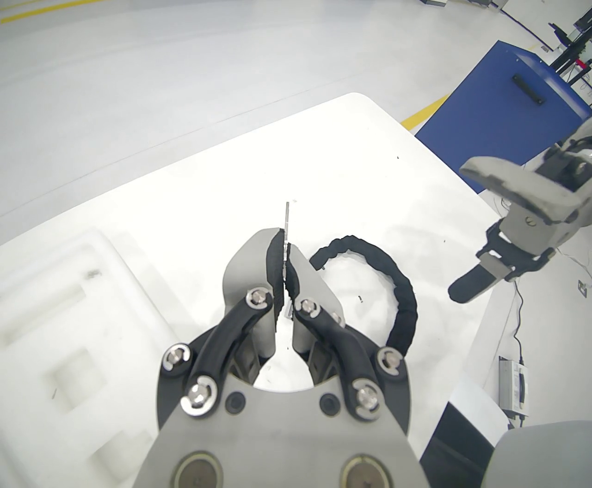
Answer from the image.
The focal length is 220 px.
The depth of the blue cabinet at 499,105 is 75.3 cm.
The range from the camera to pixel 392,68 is 216.7 cm.
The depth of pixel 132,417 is 20.8 cm.
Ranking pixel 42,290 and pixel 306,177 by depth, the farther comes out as pixel 306,177.
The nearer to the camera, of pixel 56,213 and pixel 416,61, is pixel 56,213.
